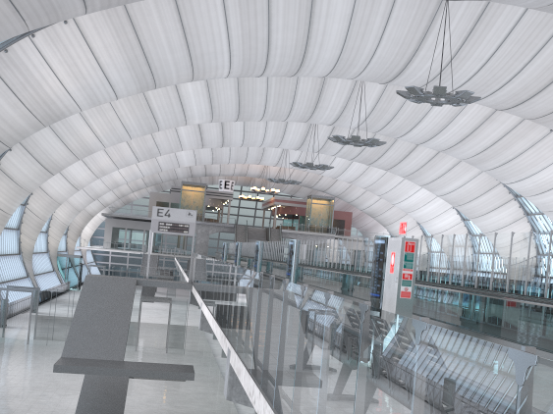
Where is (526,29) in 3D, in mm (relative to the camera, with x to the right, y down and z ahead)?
(12586, -8919, 43369)

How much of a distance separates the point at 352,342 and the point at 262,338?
3.91 meters

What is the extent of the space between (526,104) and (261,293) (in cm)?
4414

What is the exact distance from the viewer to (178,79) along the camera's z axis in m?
48.4

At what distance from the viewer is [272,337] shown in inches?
295

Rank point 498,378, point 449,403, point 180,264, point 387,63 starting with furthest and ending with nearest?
point 180,264
point 387,63
point 449,403
point 498,378

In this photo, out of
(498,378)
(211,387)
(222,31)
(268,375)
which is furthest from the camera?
(222,31)

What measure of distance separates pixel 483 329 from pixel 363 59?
3338cm

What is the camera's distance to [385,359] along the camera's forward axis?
3.68 metres

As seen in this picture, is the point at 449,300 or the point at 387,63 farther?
the point at 387,63

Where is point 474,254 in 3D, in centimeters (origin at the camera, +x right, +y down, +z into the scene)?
(474, 113, 2048)

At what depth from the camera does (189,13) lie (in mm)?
42146

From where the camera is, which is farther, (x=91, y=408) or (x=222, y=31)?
(x=222, y=31)

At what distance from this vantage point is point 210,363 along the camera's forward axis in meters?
47.8

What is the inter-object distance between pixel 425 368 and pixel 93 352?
22.8 m

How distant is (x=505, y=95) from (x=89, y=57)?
22.8 meters

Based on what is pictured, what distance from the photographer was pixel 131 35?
4264 centimetres

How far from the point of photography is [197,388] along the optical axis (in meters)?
39.0

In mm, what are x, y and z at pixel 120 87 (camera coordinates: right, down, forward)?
(-8060, -6174, 46626)

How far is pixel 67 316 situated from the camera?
50.1 meters

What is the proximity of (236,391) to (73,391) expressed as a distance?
2542 cm

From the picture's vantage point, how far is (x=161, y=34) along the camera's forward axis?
4309cm

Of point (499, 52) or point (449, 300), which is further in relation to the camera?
point (499, 52)
